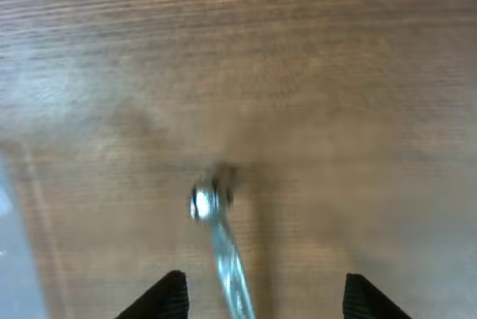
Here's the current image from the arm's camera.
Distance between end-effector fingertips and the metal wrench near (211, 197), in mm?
Distance from the claw tips to the metal wrench near (211, 197) is estimated at 43 millimeters.

